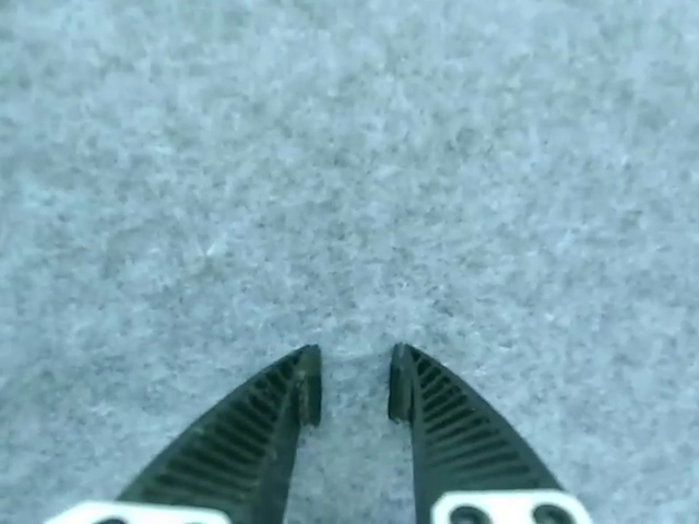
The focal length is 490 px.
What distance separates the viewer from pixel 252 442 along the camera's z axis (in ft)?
0.299

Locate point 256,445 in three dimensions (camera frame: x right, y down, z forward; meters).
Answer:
(-0.020, 0.034, 0.091)

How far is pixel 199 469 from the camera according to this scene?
84mm

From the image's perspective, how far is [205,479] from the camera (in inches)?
3.26

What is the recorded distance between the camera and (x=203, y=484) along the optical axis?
0.082 metres

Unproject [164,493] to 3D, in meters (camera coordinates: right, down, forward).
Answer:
(-0.032, 0.037, 0.079)

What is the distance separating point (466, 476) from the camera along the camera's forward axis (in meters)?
0.085

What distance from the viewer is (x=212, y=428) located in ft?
0.306

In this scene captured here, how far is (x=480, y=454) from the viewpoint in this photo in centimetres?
9.0

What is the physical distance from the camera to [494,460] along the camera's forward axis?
0.088m

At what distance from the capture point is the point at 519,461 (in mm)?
88

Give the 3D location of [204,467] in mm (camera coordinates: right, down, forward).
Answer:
(-27, 35, 85)
